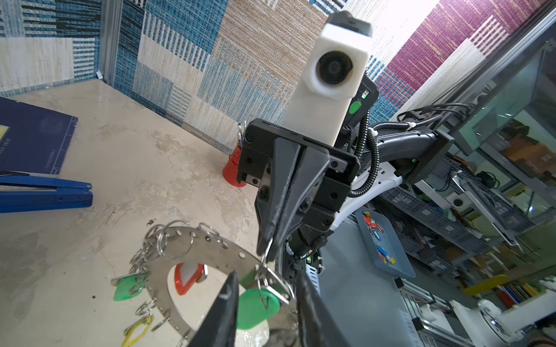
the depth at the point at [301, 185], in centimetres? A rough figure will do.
Roughly 13 centimetres.
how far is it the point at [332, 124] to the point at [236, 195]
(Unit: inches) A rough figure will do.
Roughly 19 inches.
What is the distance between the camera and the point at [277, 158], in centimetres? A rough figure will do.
Roughly 14 centimetres.
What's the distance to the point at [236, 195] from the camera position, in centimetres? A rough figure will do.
Roughly 60 centimetres.
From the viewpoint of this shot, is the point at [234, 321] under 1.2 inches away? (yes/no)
No.
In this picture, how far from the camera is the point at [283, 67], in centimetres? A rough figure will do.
Roughly 62 centimetres.
